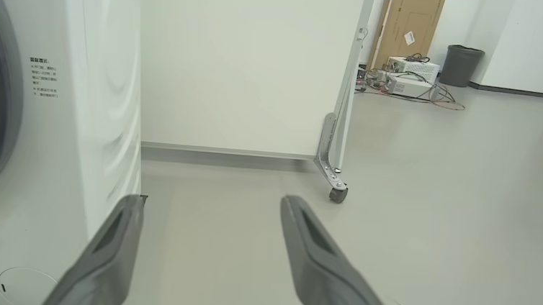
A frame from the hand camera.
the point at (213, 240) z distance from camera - 82.6 centimeters
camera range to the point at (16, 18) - 32.8 centimeters
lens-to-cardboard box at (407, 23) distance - 296.5 centimeters
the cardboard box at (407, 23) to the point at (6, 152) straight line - 307.3 centimeters
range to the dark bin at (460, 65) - 290.8 centimeters
